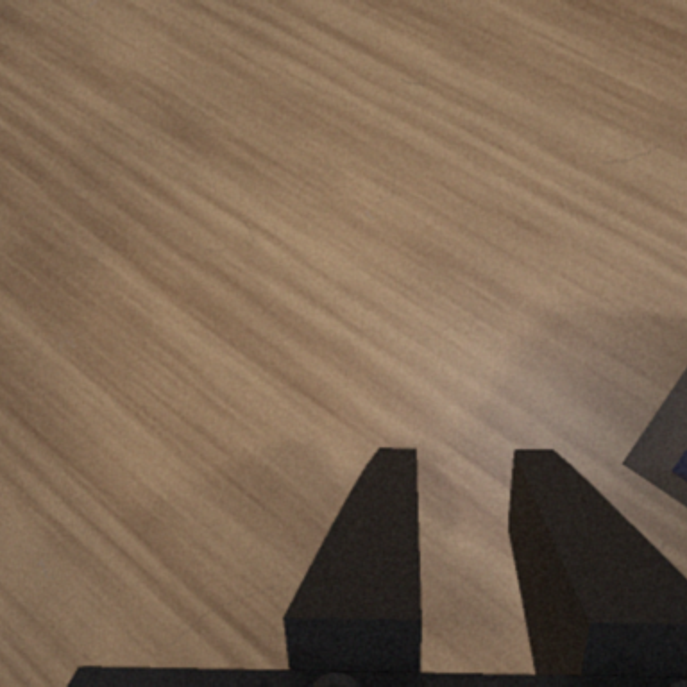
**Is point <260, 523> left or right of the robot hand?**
Left, no doubt.

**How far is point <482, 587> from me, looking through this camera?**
Depth: 125 millimetres.

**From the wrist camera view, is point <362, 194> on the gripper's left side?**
Yes

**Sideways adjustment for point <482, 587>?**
7 millimetres to the right, approximately.

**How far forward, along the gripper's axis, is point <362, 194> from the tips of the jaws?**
64 millimetres from the fingertips.

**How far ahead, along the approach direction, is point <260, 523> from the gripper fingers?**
Point <260, 523>: 22 millimetres.

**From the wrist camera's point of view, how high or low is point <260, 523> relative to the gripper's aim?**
Around 28 millimetres down, I think.

